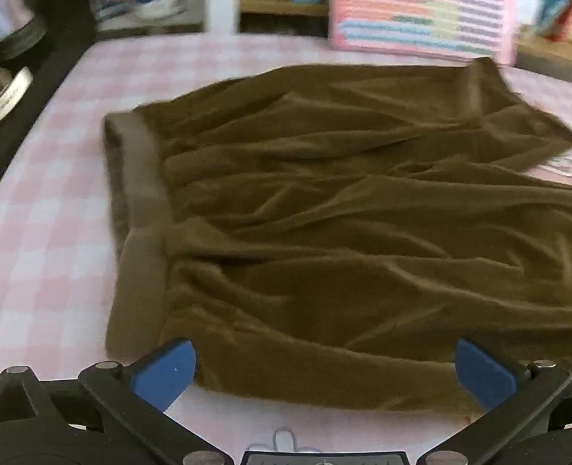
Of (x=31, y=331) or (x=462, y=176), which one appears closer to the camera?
(x=31, y=331)

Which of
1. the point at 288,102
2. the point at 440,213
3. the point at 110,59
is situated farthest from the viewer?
the point at 110,59

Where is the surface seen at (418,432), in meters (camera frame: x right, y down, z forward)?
(0.076, 0.119, 0.216)

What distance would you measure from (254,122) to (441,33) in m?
0.380

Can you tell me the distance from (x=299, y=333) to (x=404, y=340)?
6.2cm

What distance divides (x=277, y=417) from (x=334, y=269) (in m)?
0.097

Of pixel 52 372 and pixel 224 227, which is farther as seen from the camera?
pixel 224 227

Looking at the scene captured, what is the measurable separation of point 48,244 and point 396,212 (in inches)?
10.55

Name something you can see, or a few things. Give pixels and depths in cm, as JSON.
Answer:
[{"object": "dark olive-brown velvety shorts", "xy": [381, 234], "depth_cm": 28.9}, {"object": "pink checked tabletop", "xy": [43, 246], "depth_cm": 28.4}]

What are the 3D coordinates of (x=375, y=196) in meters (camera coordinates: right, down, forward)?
(0.066, -0.027, 0.299)

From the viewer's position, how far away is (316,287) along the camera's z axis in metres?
0.253

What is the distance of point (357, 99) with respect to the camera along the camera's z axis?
41.2cm

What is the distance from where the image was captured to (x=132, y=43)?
52.0 cm

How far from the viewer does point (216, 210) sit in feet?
0.957

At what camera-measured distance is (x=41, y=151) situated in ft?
1.162

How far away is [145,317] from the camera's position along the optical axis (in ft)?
0.730

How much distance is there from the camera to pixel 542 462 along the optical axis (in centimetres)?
5.0

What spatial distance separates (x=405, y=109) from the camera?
409 mm
